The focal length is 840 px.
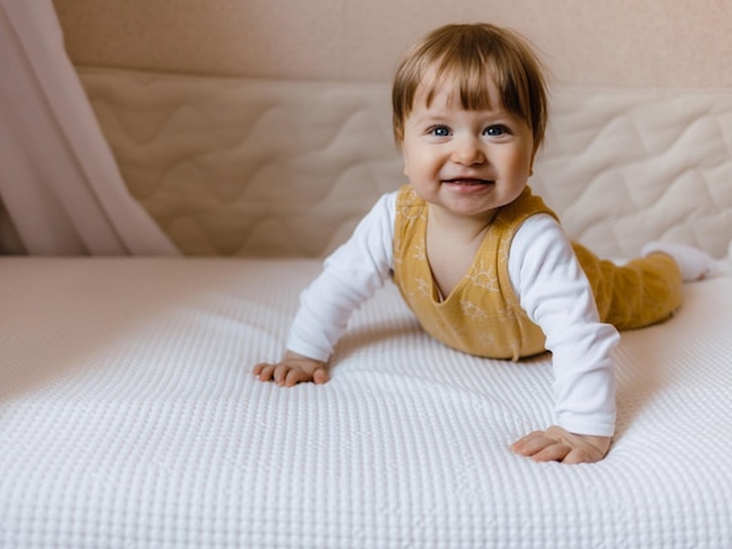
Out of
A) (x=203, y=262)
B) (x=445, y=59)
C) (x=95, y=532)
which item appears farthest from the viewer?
(x=203, y=262)

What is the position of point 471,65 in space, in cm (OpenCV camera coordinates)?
(12, -24, 94)

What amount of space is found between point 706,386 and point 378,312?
51cm

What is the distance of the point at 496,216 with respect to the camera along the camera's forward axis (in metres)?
1.05

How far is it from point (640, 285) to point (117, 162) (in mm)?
946

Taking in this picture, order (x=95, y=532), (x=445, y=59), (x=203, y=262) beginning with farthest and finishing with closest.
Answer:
(x=203, y=262)
(x=445, y=59)
(x=95, y=532)

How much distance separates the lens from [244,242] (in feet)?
5.31

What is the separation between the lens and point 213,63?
1546 mm

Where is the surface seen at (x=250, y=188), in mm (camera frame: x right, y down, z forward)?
(-218, -162, 1584)

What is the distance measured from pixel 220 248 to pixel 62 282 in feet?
1.18

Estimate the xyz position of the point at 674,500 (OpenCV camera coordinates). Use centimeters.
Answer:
(28, 21, 76)

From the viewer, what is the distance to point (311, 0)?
4.98ft

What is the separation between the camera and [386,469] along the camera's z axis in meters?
0.80

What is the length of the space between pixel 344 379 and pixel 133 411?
28 centimetres

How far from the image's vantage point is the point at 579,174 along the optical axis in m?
1.58

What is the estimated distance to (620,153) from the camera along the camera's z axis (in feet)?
5.17

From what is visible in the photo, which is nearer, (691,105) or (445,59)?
(445,59)

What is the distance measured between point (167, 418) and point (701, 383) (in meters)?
0.63

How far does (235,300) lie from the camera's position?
131cm

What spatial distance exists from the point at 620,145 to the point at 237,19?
29.5 inches

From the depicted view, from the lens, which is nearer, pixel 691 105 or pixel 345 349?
pixel 345 349

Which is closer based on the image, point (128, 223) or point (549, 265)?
point (549, 265)

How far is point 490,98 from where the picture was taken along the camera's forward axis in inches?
37.1
